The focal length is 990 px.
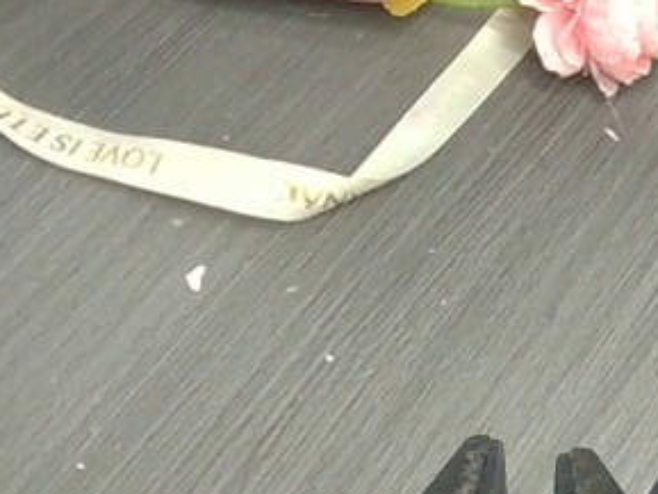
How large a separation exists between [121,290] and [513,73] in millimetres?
190

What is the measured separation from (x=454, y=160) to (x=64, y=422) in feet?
0.601

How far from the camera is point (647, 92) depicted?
0.432 metres

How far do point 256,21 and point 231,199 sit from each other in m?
0.100

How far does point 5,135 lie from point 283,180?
0.119 meters

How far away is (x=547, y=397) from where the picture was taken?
361mm

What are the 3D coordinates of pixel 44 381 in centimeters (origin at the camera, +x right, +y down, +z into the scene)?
(-10.1, 5.0, 38.5)

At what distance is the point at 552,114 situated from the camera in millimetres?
429

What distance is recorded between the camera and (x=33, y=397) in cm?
38.2

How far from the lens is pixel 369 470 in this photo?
0.353m

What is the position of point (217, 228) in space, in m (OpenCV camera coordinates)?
(-0.042, -0.006, 0.413)

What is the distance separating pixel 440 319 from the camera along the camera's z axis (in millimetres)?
382

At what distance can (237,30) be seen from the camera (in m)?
0.467

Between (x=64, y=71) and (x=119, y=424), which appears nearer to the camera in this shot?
(x=119, y=424)

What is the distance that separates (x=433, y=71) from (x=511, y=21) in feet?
0.151

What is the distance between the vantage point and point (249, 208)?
407 millimetres

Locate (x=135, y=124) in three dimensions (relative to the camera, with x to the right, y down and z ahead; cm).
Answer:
(-7.7, -5.0, 44.4)

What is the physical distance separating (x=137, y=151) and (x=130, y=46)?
0.199 feet

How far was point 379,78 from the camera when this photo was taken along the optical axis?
1.466 ft
